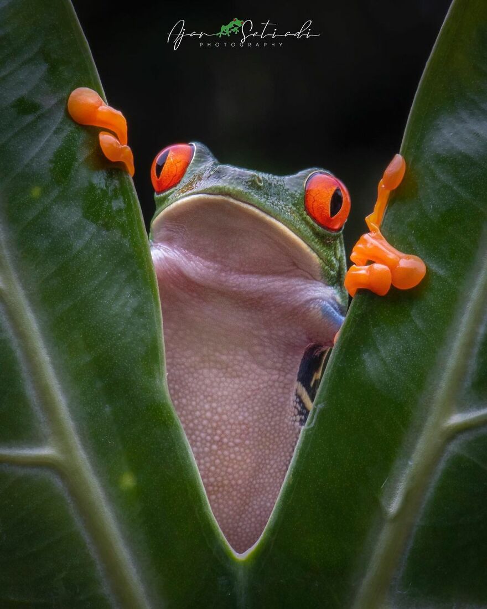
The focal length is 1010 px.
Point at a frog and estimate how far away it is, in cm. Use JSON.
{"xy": [250, 303], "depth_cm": 11.2}
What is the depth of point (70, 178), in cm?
7.6
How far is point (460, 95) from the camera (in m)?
0.08
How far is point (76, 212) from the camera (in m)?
0.08
